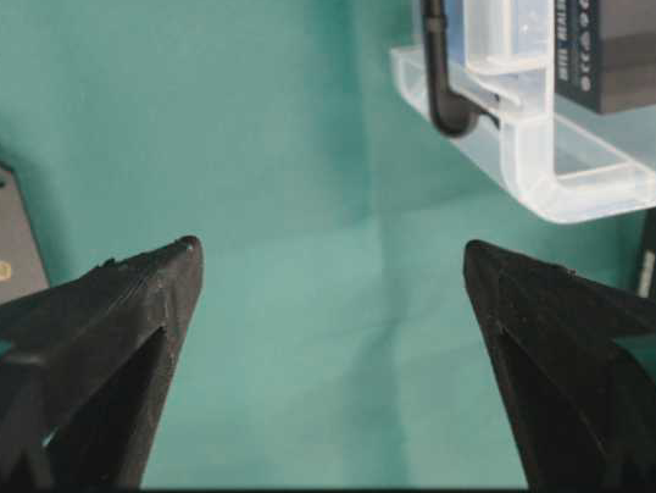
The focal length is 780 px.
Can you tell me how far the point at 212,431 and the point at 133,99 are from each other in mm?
206

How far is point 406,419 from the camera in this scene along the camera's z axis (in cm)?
49.8

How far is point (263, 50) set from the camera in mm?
377

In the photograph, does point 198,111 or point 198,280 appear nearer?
point 198,280

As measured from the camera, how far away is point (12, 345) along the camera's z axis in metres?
0.10

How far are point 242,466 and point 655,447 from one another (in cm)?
41.9

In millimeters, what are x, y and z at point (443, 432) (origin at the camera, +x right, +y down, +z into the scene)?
(75, 121, 509)

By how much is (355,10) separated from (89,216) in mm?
168

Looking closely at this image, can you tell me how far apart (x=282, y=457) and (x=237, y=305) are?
0.11m

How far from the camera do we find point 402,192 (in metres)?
0.43

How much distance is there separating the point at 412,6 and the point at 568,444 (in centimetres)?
29.8

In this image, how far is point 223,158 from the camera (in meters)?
0.40

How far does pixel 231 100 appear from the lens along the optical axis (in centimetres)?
38.3

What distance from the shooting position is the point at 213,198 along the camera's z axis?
403 mm

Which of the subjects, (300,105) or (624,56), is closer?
(624,56)

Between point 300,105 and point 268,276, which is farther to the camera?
point 268,276

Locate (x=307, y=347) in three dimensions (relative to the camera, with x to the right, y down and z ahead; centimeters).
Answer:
(-1.2, 5.9, 45.6)

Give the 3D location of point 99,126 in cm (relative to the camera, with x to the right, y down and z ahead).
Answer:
(-11.1, -5.8, 37.4)

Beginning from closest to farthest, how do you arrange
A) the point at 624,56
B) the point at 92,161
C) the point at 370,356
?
1. the point at 624,56
2. the point at 92,161
3. the point at 370,356

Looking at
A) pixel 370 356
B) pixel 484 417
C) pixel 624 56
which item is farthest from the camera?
pixel 484 417

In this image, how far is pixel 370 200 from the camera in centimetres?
42.4

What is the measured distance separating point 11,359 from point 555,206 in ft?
0.72

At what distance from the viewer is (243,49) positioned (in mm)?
374
